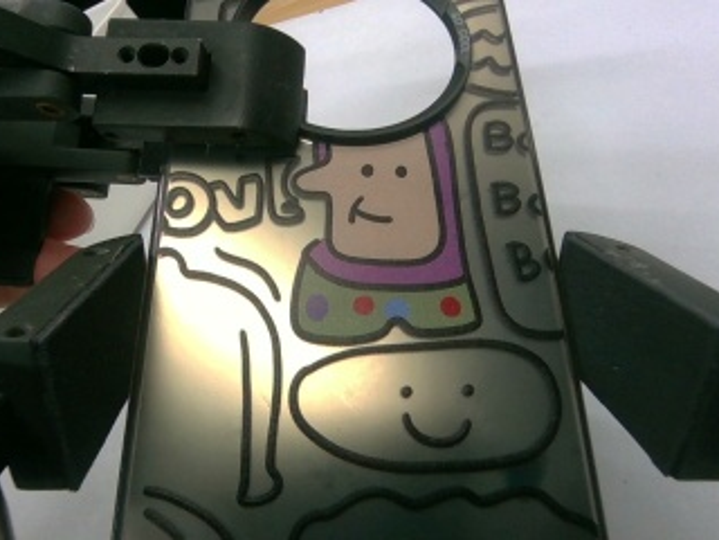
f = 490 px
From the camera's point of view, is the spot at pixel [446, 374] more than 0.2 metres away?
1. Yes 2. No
2
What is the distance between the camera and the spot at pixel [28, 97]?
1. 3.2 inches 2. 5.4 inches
1
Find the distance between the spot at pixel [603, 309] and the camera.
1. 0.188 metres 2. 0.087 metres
2
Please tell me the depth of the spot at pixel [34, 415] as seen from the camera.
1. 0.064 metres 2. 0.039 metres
1
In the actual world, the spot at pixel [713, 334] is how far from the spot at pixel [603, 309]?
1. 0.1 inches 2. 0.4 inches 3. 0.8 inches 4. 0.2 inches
3
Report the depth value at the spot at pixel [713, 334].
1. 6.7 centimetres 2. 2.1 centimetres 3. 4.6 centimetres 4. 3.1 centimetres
1
